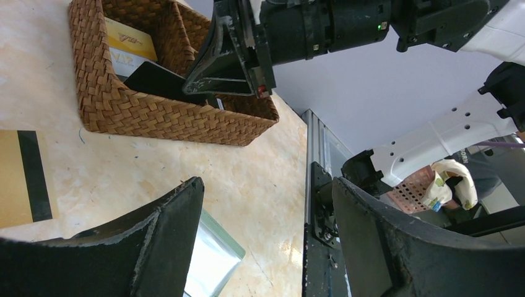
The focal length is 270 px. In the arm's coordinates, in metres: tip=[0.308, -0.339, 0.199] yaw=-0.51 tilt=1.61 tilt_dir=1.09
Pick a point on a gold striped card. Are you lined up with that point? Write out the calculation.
Gold striped card: at (19, 179)
Where the gripper would land if lowered straight down: (136, 270)
Offset right in the image ≈ -0.117 m
Offset up in the image ≈ 0.043 m
Image right, in the arm's axes = (cos(yaw), sin(yaw)) = (cos(-0.51), sin(-0.51)) = (0.873, -0.488)
Image up, in the arm's axes = (-sin(yaw), cos(yaw)) = (0.488, 0.873)
Move = offset right × image right + offset up × image up = -0.117 × (0.873, -0.488) + 0.043 × (0.488, 0.873) = (-0.081, 0.095) m
Goal = tip + move = (0.308, -0.339) + (-0.081, 0.095) = (0.227, -0.244) m
Length of the move = √((-0.081)² + 0.095²) = 0.125 m
Lined up (within 0.02 m)? 0.125 ≥ 0.02, so no
